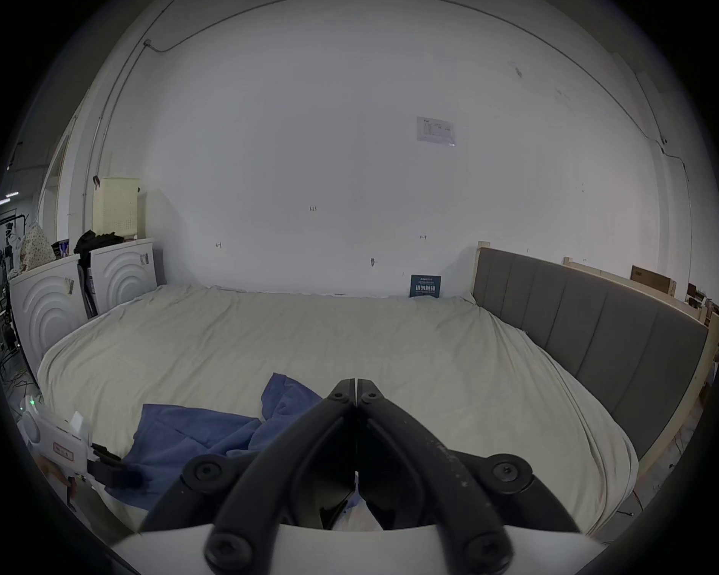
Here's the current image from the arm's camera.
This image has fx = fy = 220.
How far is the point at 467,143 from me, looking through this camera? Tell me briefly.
It's about 979 millimeters away.
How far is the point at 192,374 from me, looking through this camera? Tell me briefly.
It's about 411 millimeters away.
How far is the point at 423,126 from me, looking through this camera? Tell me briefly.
It's about 969 millimeters away.
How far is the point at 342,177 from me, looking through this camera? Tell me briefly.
It's about 1069 millimeters away.
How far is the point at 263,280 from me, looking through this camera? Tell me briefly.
It's about 1230 millimeters away.
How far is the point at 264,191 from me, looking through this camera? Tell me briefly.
It's about 1094 millimeters away.
